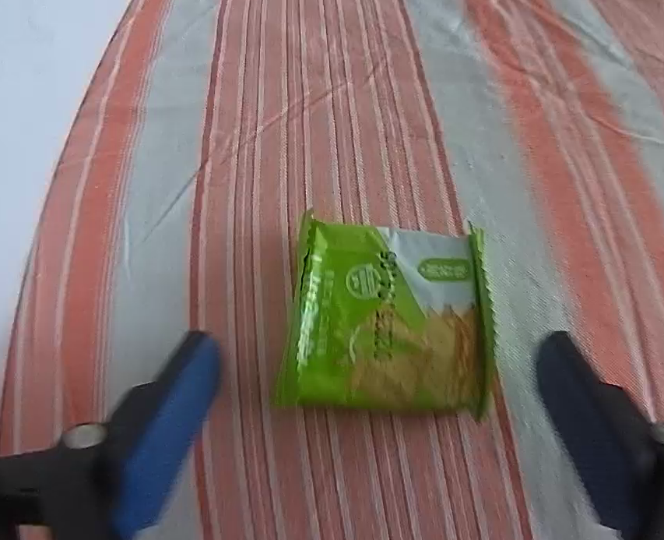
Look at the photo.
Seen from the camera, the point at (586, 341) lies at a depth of 13 centimeters.
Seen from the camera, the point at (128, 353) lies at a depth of 13 centimeters.
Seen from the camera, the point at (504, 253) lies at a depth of 14 centimeters.
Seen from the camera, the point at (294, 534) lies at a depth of 11 centimeters.
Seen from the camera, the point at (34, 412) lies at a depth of 12 centimeters.
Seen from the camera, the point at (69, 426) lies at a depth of 12 centimeters.
